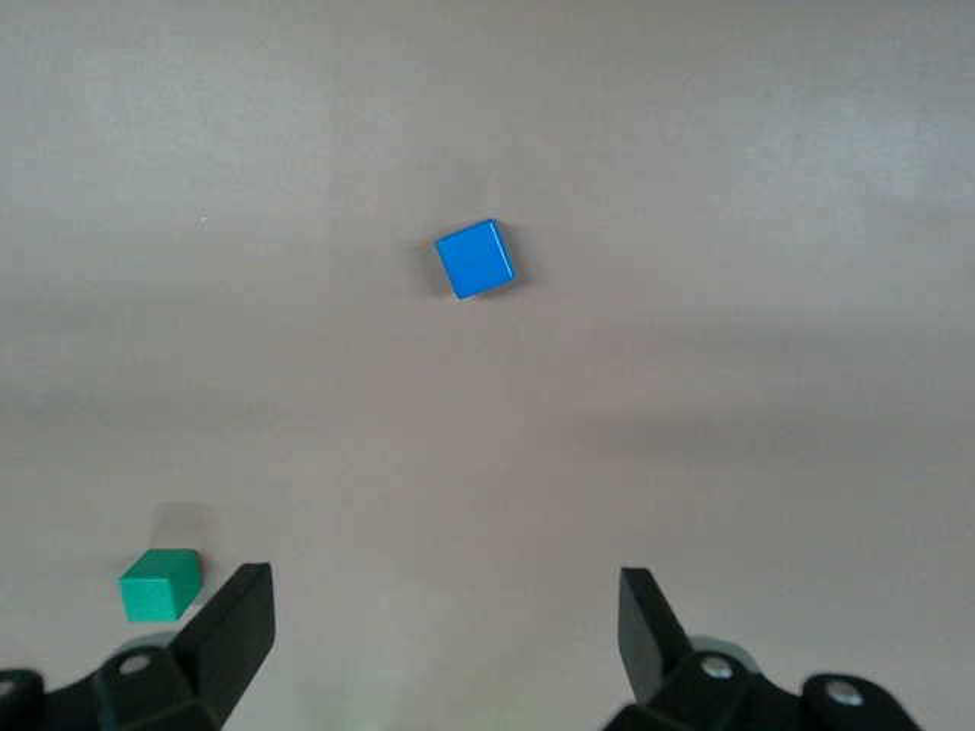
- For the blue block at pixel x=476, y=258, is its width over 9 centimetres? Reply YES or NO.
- NO
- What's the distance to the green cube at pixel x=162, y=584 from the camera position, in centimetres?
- about 54.9 centimetres
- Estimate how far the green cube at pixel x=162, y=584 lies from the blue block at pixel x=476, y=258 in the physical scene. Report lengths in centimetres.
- about 42.3 centimetres
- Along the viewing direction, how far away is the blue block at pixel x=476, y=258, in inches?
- about 18.3 inches
